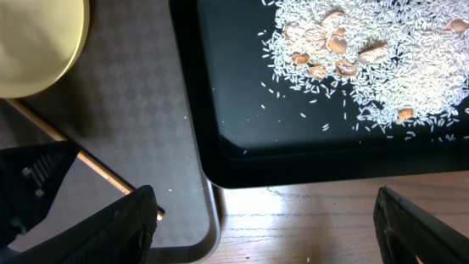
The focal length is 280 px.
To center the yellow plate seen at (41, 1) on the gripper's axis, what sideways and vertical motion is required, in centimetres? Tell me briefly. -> The gripper should go 21.1 centimeters left and 5.8 centimeters up.
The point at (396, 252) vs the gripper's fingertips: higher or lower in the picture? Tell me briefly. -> In the picture, the point at (396, 252) appears lower than the gripper's fingertips.
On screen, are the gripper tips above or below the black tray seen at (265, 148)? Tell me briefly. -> The gripper tips appear below the black tray seen at (265, 148) in the photo.
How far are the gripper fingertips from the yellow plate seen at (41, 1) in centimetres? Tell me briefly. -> roughly 29.9 centimeters
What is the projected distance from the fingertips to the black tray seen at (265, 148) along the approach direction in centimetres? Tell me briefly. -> 16.5 centimeters or so.
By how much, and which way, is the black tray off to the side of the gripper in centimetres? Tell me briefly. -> My estimate is 0.3 centimeters right.
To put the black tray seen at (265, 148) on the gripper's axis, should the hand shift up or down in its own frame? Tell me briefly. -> Move down.
